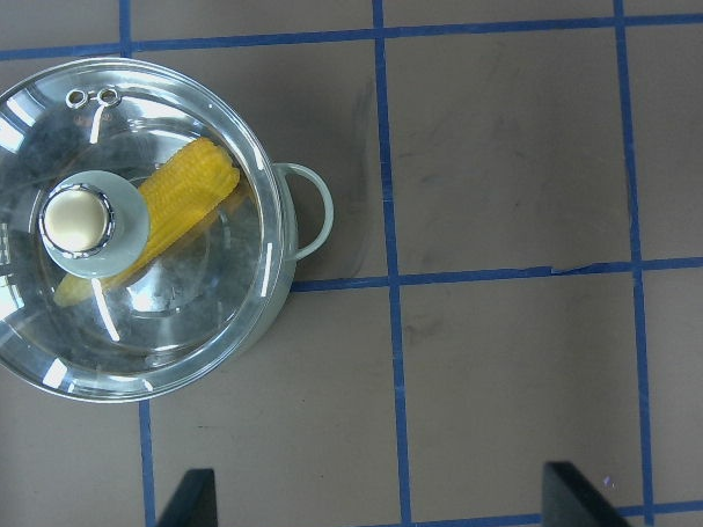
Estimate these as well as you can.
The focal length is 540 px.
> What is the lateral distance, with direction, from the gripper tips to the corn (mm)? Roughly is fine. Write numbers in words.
One hundred eighteen millimetres left.
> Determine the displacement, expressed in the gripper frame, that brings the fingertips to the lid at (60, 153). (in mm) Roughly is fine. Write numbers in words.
Two hundred thirty-two millimetres left, one hundred thirty-three millimetres up, two hundred eighty-one millimetres forward.
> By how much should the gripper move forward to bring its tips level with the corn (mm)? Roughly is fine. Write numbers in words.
Two hundred sixty-eight millimetres.
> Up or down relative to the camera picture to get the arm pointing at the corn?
Up.
